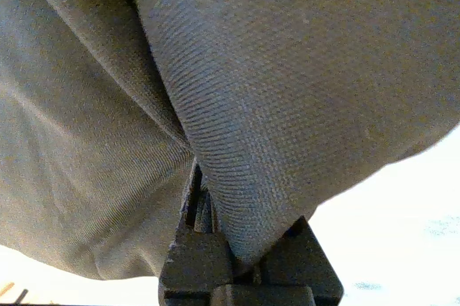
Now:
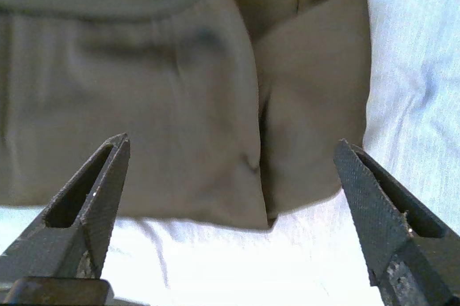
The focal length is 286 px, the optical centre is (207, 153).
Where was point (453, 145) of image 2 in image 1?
out of view
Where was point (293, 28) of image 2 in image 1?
out of view
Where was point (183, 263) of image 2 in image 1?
out of view
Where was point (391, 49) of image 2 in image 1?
out of view
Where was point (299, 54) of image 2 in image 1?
out of view
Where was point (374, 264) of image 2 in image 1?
on the gripper
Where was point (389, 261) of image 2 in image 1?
on the gripper
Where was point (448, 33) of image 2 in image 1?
out of view
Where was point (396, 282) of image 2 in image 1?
on the gripper
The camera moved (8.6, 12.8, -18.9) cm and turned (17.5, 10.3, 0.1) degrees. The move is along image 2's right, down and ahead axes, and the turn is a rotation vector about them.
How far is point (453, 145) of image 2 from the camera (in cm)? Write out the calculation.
In image 1: out of view, so can't triangulate
Depth by eye ≈ 25.8 cm
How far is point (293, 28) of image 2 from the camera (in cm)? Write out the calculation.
In image 1: out of view, so can't triangulate
Depth by eye ≈ 28.1 cm
